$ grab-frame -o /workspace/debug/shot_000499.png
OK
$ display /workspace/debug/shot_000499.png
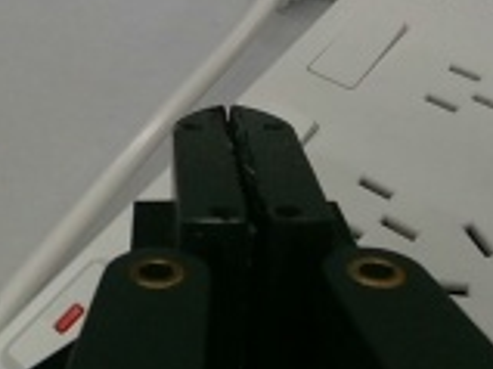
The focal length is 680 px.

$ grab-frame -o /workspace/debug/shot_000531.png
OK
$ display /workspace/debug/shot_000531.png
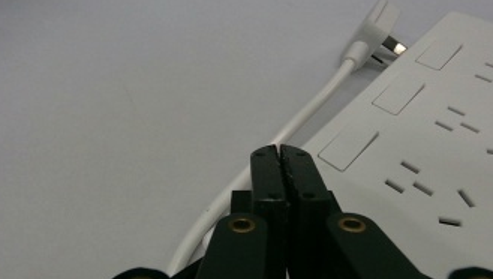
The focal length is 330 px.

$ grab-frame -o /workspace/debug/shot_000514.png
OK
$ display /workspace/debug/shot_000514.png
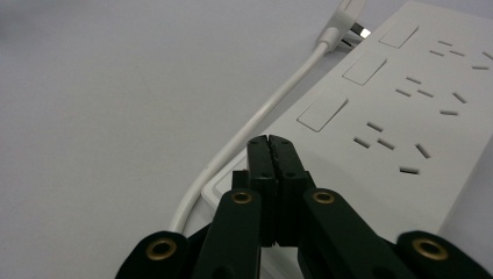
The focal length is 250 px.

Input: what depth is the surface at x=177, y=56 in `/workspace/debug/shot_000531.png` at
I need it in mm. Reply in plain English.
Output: 249 mm from the camera.
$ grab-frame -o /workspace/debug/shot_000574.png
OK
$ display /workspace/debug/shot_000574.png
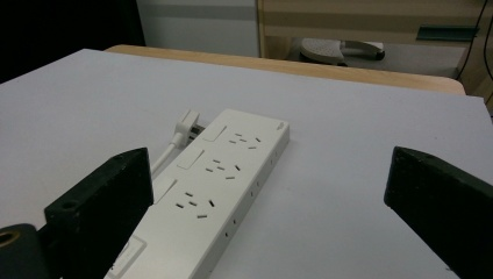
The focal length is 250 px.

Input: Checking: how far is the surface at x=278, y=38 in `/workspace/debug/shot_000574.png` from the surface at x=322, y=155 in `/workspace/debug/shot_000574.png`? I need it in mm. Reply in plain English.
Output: I get 1512 mm.
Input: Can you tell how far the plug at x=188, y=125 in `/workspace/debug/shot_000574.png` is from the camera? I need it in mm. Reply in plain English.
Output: 283 mm or so.
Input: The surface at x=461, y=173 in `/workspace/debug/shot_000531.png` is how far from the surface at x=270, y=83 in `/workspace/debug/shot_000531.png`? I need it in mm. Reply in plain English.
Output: Around 124 mm, point to point.
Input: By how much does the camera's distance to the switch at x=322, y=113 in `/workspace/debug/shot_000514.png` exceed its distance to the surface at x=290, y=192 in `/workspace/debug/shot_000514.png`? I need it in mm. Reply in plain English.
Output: About 61 mm.
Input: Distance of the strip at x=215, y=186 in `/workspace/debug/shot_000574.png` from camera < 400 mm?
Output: yes
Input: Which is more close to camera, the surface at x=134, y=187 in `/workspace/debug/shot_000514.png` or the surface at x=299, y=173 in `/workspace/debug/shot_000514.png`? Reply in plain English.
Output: It looks like the surface at x=299, y=173 in `/workspace/debug/shot_000514.png` is nearer.
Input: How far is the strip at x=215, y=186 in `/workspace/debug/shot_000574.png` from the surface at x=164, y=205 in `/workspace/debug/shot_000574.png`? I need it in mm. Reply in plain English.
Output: Roughly 45 mm in a straight line.
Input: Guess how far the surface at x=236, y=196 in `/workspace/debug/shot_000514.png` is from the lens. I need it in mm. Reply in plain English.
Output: About 72 mm.
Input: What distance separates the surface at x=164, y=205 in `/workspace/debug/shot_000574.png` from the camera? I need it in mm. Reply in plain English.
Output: 210 mm from the camera.
